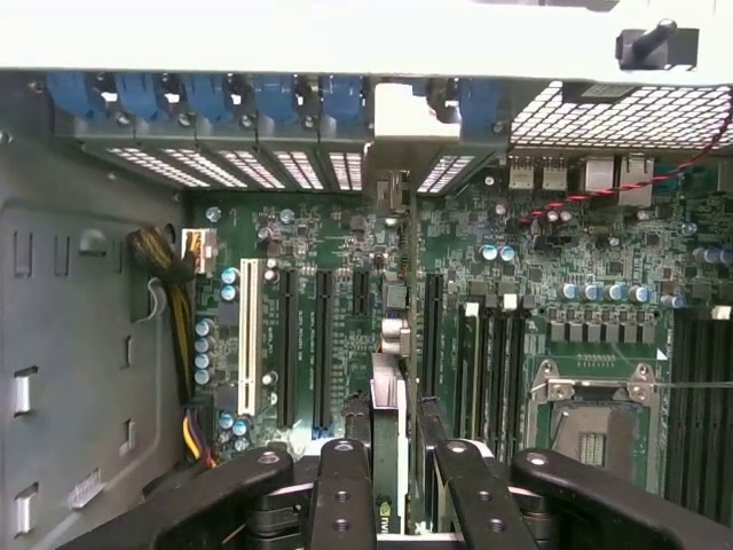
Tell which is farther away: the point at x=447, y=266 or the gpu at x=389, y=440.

the point at x=447, y=266

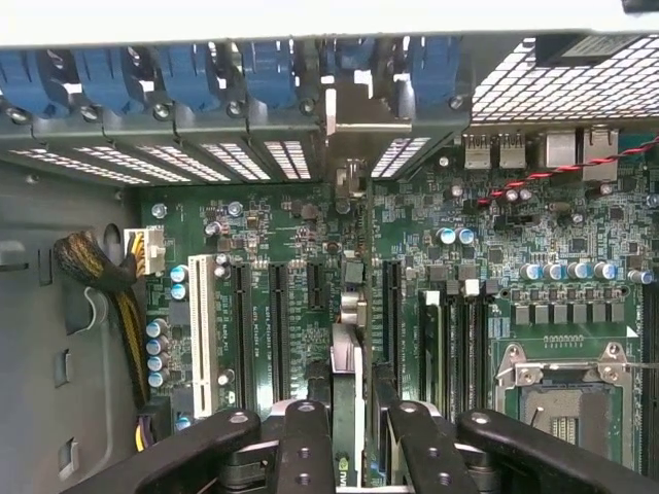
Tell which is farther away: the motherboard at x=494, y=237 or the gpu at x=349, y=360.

the motherboard

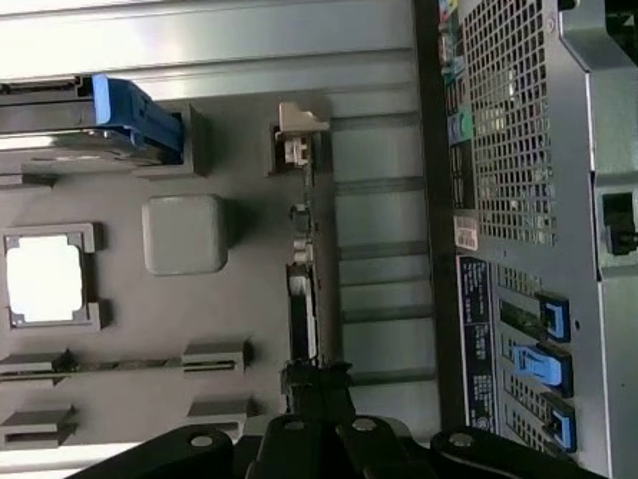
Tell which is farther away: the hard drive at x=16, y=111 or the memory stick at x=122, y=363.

the memory stick

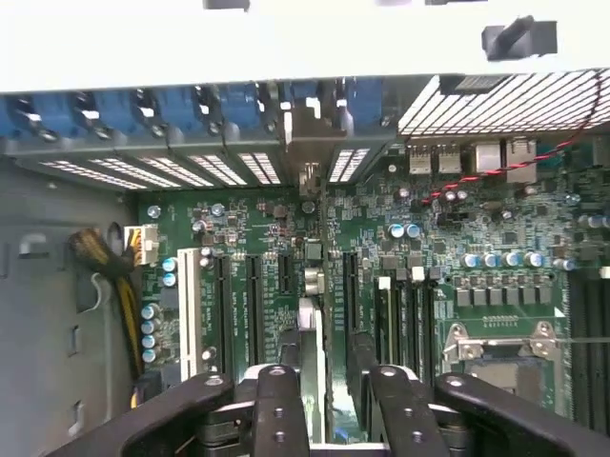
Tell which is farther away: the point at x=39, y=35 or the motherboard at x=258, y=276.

the motherboard at x=258, y=276

